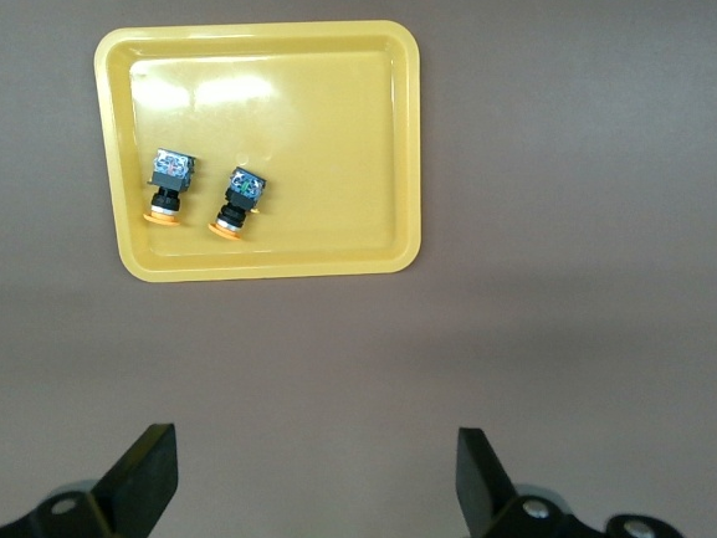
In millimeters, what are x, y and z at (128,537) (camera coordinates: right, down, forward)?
(-56, 66, 117)

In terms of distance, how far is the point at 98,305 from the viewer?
565 mm

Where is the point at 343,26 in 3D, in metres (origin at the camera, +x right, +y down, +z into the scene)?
(-0.016, -0.253, 0.496)

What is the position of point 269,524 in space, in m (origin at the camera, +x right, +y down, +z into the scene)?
(-0.118, 0.338, 0.634)

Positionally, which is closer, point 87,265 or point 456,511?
point 87,265

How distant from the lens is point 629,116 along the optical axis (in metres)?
0.542

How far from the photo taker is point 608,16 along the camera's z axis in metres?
0.519

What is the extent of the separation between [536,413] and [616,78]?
16.12 inches

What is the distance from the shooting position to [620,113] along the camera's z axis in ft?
1.776

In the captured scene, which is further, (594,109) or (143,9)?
(594,109)

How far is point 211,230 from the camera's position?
553 millimetres

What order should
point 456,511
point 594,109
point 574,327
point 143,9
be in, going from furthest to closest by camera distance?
point 456,511, point 574,327, point 594,109, point 143,9

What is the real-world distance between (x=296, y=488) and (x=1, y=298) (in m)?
0.428

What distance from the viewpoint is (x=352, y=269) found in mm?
540

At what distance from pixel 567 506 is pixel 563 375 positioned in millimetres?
189

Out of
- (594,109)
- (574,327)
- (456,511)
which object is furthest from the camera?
(456,511)

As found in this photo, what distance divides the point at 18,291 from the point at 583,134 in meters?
0.681

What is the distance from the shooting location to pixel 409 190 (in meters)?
0.533

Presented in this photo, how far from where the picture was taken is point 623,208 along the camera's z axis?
56.4 cm

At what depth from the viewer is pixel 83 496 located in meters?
0.111

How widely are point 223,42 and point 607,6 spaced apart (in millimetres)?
415

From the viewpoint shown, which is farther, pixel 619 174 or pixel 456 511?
pixel 456 511

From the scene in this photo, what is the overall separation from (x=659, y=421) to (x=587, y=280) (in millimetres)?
222
